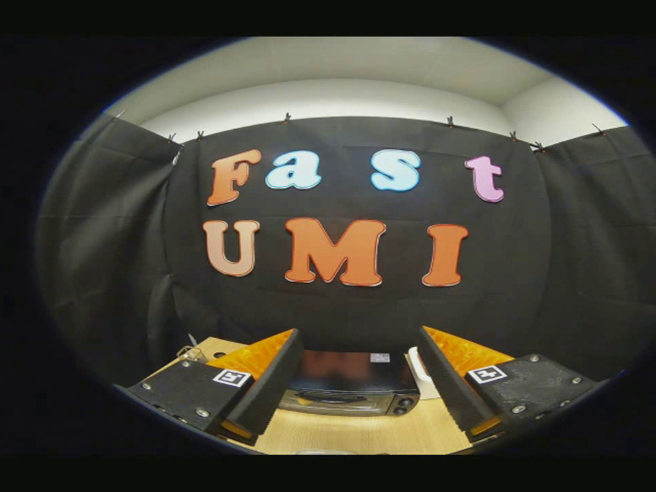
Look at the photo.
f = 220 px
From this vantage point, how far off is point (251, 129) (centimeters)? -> approximately 94.6 centimeters
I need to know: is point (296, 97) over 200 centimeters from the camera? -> no
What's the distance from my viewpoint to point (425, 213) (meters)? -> approximately 0.805 meters
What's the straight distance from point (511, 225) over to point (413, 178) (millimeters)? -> approximately 509 millimeters
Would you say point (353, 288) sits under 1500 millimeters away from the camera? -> yes
